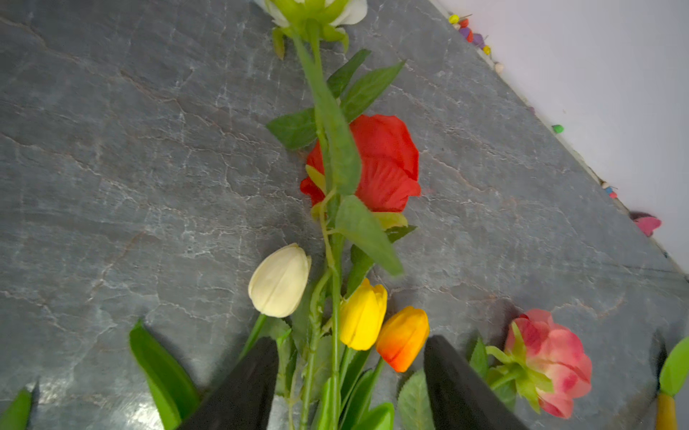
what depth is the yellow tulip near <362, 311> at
16.3 centimetres.
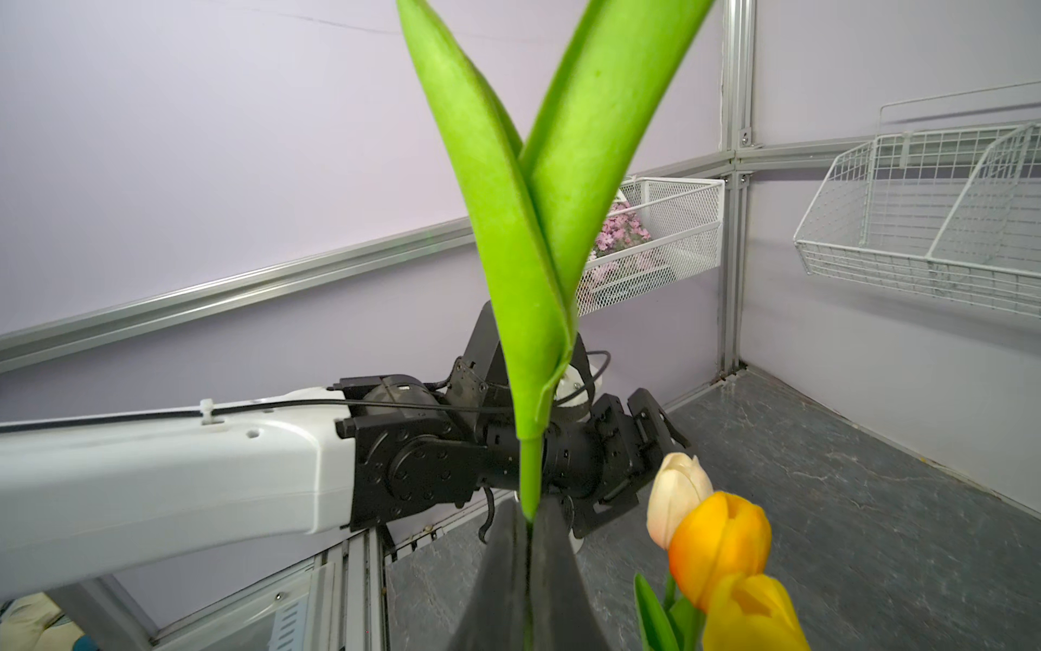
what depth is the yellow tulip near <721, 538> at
13.6 centimetres.
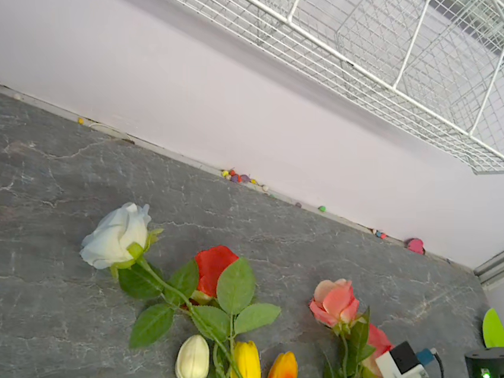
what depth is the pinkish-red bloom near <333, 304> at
54.3 centimetres.
